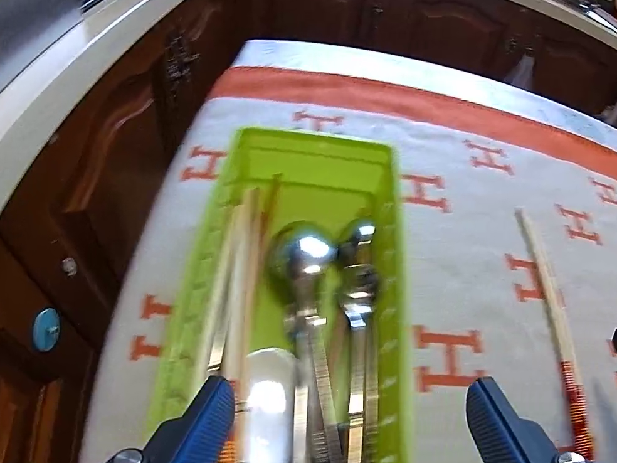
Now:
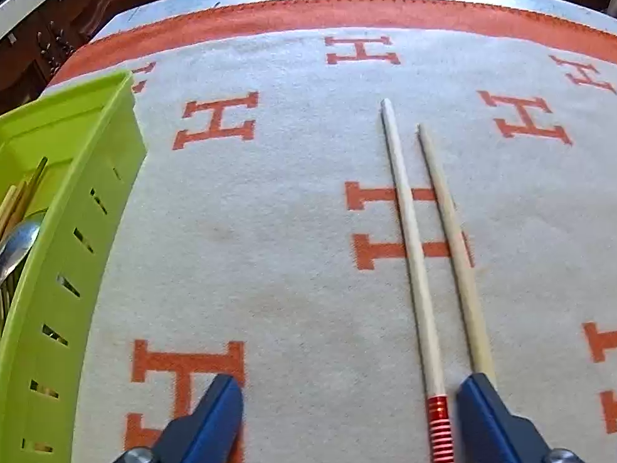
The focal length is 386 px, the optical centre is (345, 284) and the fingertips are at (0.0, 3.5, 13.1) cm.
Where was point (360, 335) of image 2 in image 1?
[526, 331]
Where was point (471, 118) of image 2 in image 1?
[554, 223]
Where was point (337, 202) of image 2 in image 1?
[504, 264]
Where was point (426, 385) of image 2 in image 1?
[559, 356]
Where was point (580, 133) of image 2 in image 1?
[606, 237]
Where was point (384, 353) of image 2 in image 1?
[536, 341]
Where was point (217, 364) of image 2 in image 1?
[465, 340]
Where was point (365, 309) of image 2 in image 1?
[526, 320]
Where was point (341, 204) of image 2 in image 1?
[506, 265]
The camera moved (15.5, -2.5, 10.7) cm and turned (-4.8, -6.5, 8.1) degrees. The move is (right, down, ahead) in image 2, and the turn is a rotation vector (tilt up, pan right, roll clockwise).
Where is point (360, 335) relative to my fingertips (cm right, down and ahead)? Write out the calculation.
Match in image 1: (526, 331)
Lens distortion: too large to triangulate
Estimated depth ≈ 13.2 cm
Right of the camera = (x − centre x) × depth ÷ focal length = (360 − 345) × 13.2 ÷ 386 = 0.5 cm
Down from the camera = (y − centre y) × depth ÷ focal length = (335 − 284) × 13.2 ÷ 386 = 1.7 cm
Offset = (right, down, depth) − fingertips = (0.5, 1.7, 13.2) − (0.0, 3.5, 13.1) = (0.5, -1.8, 0.1) cm
Is that point where the fingertips would close? maybe
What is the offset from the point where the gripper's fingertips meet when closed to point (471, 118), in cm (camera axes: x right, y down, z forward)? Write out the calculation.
Match in image 1: (554, 223)
Lens distortion: too large to triangulate
Estimated depth ≈ 18.8 cm
Right of the camera ≈ 6.9 cm
Down from the camera ≈ -9.0 cm
Offset = (right, down, depth) − fingertips = (6.9, -9.0, 18.8) − (0.0, 3.5, 13.1) = (6.9, -12.5, 5.7) cm
Is that point where the fingertips would close? no
